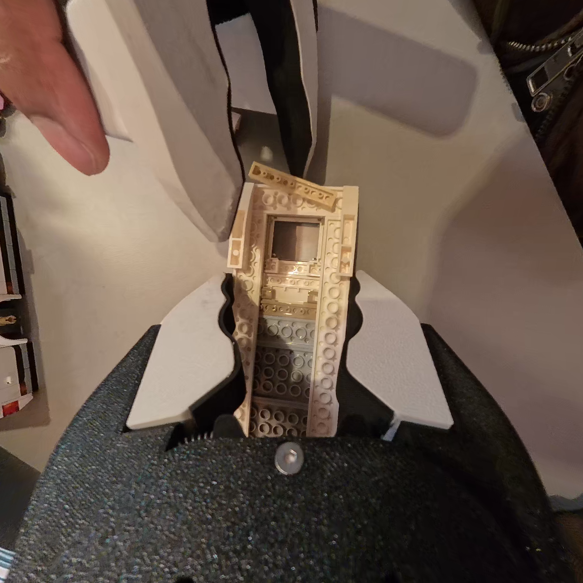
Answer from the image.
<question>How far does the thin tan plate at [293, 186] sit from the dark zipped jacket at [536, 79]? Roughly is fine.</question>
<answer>roughly 13 centimeters</answer>
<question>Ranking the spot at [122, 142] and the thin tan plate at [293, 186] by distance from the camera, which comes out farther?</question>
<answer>Farther: the spot at [122, 142]</answer>
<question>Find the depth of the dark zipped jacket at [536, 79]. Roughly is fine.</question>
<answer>The camera is 12 centimeters from the dark zipped jacket at [536, 79].</answer>
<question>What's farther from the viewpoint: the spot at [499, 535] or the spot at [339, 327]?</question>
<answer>The spot at [339, 327] is more distant.</answer>
